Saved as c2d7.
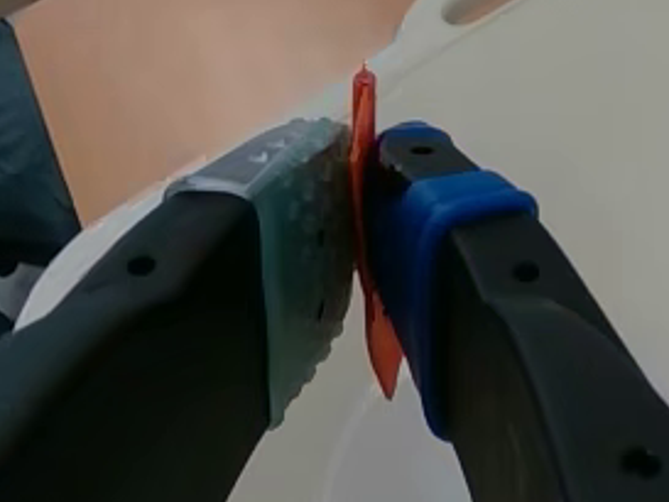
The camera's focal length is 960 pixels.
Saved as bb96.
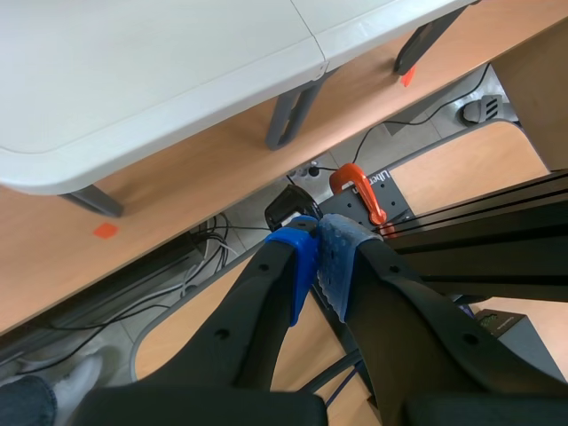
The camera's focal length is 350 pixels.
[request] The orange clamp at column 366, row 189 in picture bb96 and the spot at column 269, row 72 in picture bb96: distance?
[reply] 250 millimeters
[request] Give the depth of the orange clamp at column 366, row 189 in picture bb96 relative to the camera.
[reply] 483 millimeters
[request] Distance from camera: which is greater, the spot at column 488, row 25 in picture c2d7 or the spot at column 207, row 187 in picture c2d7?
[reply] the spot at column 488, row 25 in picture c2d7
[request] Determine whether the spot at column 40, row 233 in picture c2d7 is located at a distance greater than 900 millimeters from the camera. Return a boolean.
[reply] true
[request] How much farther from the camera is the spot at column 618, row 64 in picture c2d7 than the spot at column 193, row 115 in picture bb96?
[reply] 81 millimeters
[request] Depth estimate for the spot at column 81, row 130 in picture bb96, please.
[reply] 246 millimeters
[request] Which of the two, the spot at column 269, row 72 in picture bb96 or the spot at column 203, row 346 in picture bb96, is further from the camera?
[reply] the spot at column 269, row 72 in picture bb96
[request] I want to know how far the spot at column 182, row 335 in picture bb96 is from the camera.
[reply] 435 millimeters
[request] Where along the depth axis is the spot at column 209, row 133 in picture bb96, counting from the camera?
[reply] 492 millimeters
